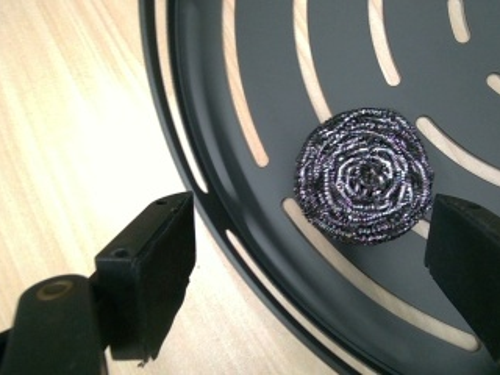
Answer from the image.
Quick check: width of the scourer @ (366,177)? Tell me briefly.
55mm

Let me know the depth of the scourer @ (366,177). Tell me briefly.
The depth is 136mm.

